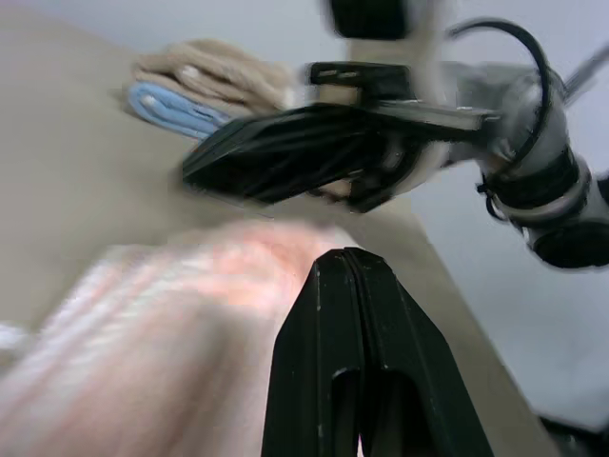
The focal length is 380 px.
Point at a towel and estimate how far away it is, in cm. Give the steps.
Location: (155, 104)
Edge pixels: (169, 128), (182, 95)
Apparent size = sqrt((182 - 169)**2 + (128 - 95)**2) = 35 px
Actual size ~ 3.5 cm
Depth = focal length * actual size / apparent size = 380 * 3.5 / 35 = 38.0 cm
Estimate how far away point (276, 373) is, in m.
0.064
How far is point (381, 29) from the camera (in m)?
0.152
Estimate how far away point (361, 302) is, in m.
0.070
